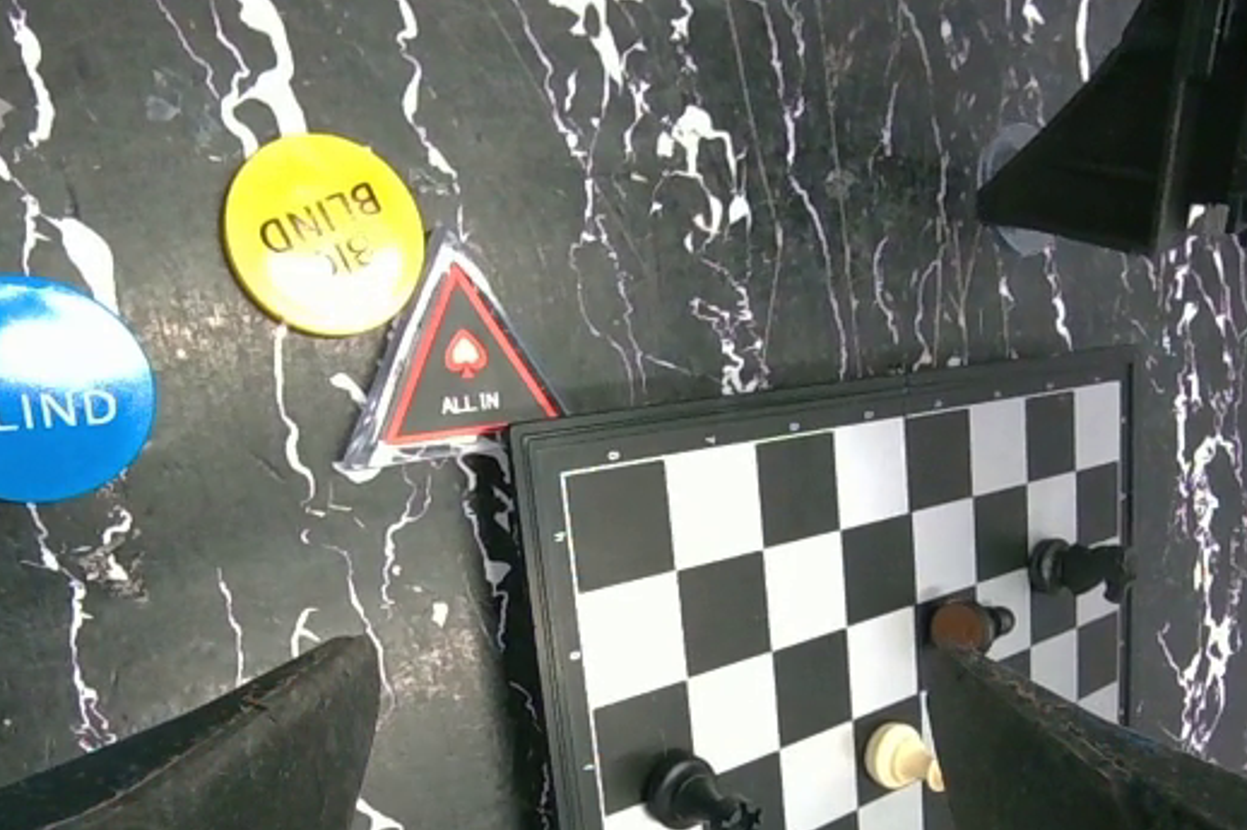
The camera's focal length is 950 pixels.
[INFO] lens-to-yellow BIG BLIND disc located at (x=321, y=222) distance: 0.240 m
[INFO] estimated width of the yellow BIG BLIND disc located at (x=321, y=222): 0.049 m
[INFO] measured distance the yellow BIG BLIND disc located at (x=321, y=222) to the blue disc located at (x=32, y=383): 0.077 m
